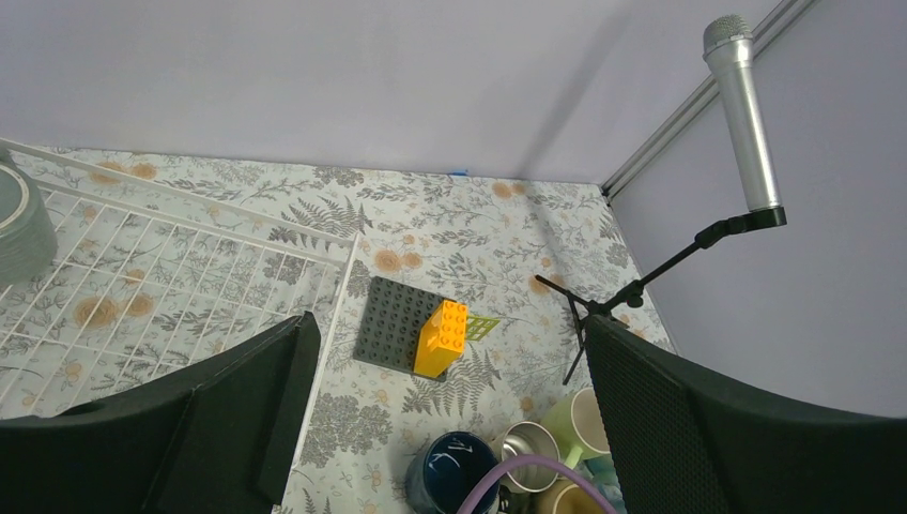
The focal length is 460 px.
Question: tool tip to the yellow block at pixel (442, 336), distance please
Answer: About 40.1 cm.

